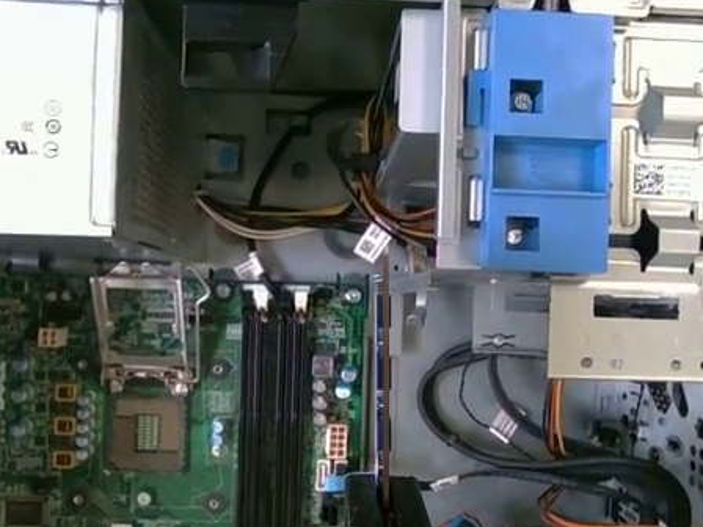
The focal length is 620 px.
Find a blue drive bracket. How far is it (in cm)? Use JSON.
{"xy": [539, 99], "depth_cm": 19.6}
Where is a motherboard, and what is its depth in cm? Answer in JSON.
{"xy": [104, 468], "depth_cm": 34.3}
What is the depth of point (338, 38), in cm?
24.8
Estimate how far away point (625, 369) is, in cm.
20.4
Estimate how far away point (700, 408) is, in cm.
28.5
